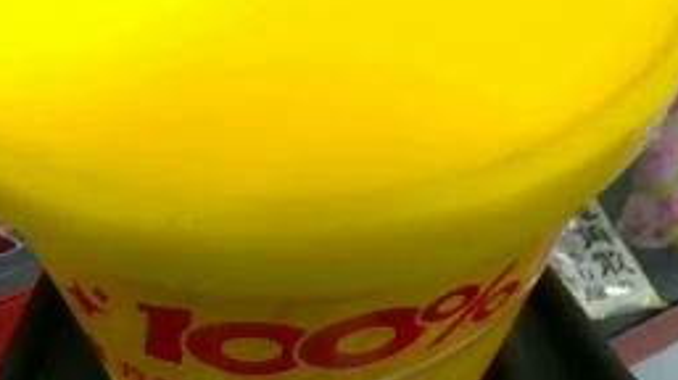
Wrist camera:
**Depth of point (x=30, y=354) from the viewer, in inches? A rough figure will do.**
Close to 3 inches.

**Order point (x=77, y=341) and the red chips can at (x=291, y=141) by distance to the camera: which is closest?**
The red chips can at (x=291, y=141) is closer.

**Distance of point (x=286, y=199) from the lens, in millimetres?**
Roughly 52 millimetres.

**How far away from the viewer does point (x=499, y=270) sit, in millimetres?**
Looks like 63 millimetres.

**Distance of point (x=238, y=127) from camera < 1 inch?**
nope

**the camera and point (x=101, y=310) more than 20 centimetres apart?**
nope

